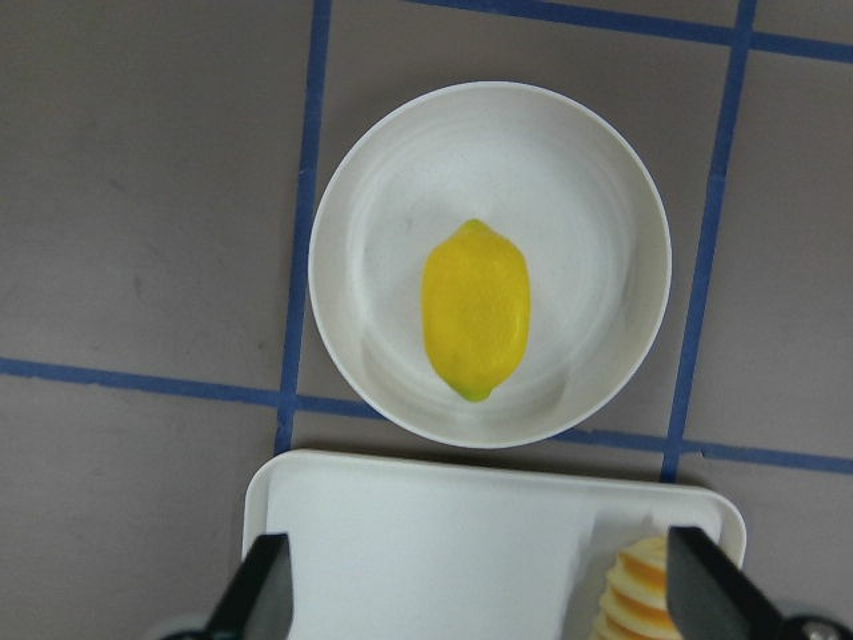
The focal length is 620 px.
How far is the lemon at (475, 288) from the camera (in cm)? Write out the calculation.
Physical span ≈ 9.8 cm
Endpoints: (475, 219), (475, 400)
Span in pixels = 400 − 219 = 181 px
Distance from the camera = focal length × physical span ÷ span in pixels = 620 × 9.8 ÷ 181 = 33.6 cm
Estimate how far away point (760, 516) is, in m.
0.389
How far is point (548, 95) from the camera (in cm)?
32.5
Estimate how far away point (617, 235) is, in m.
0.354
